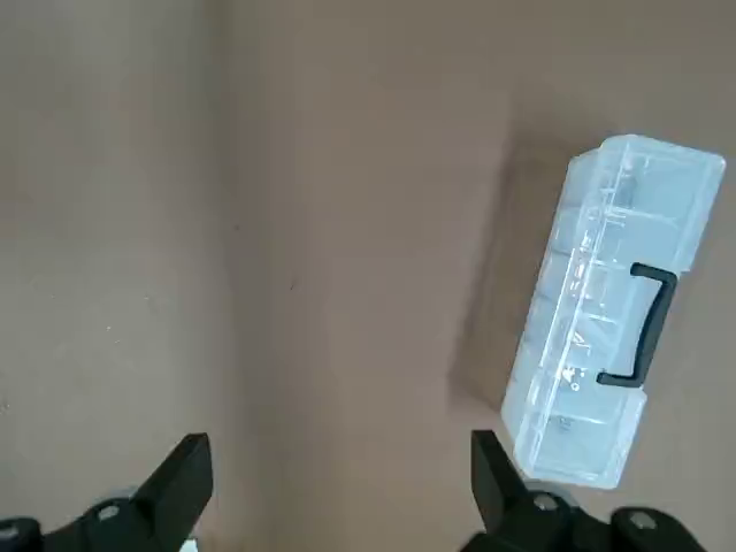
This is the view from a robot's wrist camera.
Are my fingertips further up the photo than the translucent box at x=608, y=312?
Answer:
no
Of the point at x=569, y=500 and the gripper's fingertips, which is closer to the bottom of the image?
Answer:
the point at x=569, y=500
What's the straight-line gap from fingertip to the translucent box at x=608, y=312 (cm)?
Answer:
39.9 cm
